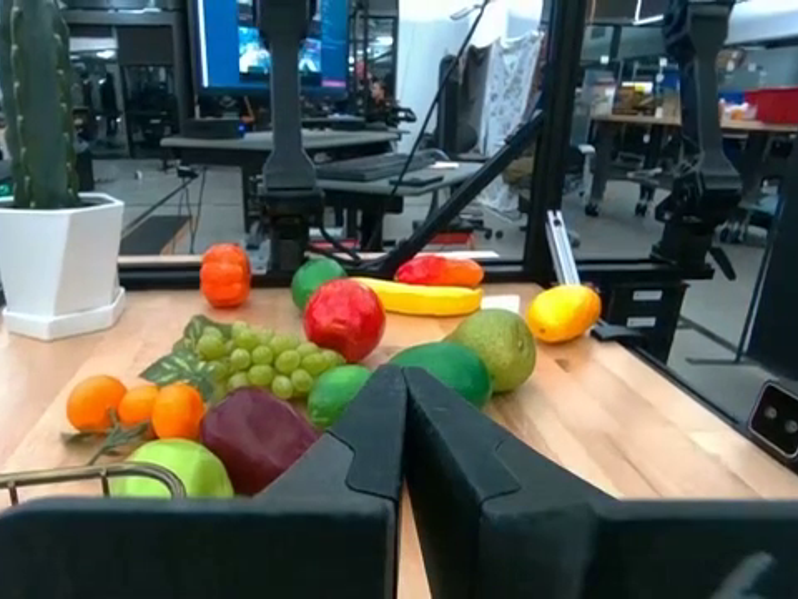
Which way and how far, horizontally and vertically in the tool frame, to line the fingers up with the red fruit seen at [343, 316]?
left by 0.018 m and down by 0.126 m
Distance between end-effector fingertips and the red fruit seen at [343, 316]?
roughly 0.392 m
